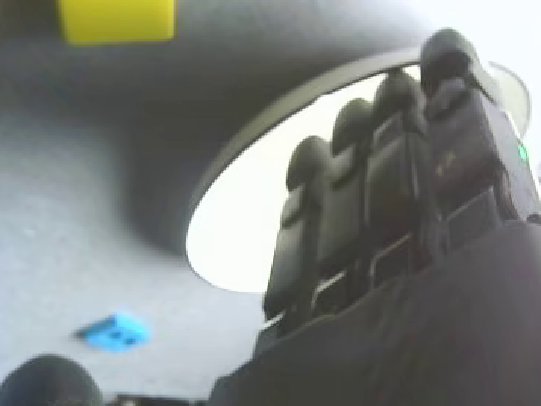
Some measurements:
The spot at pixel 62,194 appears at a camera distance of 21.7 cm.
Measured from the camera, the spot at pixel 112,337 is 33.6 cm away.
Comparing the spot at pixel 46,215 and the spot at pixel 300,23, the smaller distance from the camera belongs to the spot at pixel 300,23.
From where the picture was taken, the spot at pixel 203,40 is about 17.9 cm away.
From the viewpoint of this photo, the spot at pixel 203,58 is 18.5 cm away.
